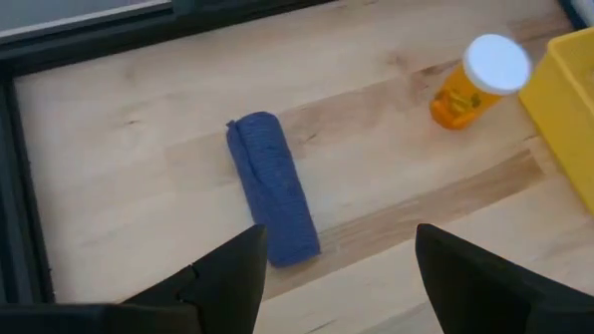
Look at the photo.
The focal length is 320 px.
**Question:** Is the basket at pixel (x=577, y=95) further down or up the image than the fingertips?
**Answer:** Up

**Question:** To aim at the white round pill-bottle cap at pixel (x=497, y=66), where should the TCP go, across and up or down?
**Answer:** 11.6 cm to the right and 5.6 cm up

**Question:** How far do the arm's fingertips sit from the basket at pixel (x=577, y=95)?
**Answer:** 24.1 cm

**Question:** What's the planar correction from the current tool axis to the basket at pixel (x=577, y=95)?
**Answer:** 18.4 cm to the right and 3.5 cm up

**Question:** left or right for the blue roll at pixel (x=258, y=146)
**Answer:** Left

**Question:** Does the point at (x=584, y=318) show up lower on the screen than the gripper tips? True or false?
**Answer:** True

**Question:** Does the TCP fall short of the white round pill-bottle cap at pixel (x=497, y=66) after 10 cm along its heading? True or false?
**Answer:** True

